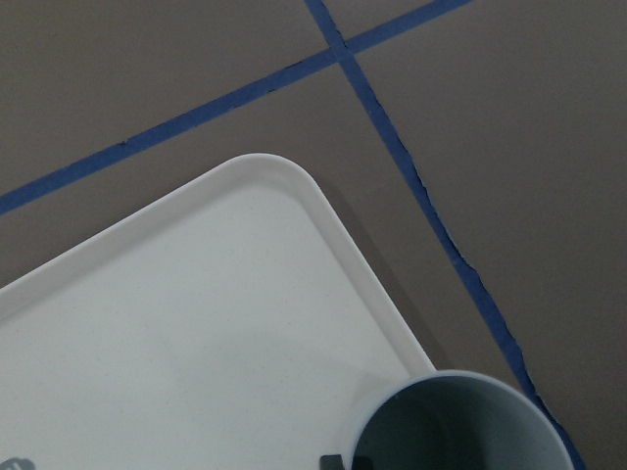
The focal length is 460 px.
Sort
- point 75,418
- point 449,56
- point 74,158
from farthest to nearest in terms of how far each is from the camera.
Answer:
point 449,56 → point 74,158 → point 75,418

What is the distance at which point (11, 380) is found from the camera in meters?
0.224

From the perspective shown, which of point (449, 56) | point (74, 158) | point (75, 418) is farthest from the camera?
point (449, 56)

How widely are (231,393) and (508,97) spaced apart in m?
0.224

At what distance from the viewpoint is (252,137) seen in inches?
9.93

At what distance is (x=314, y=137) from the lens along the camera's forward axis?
0.254 metres

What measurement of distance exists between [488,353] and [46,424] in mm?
225

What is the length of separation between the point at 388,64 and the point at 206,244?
146 millimetres

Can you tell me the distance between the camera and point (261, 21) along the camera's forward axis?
0.867ft

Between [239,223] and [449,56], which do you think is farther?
[449,56]

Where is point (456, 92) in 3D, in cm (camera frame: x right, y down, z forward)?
(8.2, -8.4, 26.2)

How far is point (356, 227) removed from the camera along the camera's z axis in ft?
0.807

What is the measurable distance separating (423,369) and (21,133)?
0.248 meters

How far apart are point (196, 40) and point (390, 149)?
12.7cm

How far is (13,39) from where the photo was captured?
10.05 inches

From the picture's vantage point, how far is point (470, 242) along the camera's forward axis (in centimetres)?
24.8

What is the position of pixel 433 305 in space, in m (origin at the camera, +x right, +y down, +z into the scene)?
(0.063, 0.036, 0.241)

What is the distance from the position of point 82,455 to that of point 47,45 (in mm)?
221

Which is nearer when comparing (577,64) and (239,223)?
(239,223)

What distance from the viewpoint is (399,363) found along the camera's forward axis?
23.4 centimetres

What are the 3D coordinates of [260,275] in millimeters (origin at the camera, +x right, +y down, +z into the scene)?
(-28, 20, 238)

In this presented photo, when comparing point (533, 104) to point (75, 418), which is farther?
point (533, 104)

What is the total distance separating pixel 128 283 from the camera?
0.235 metres
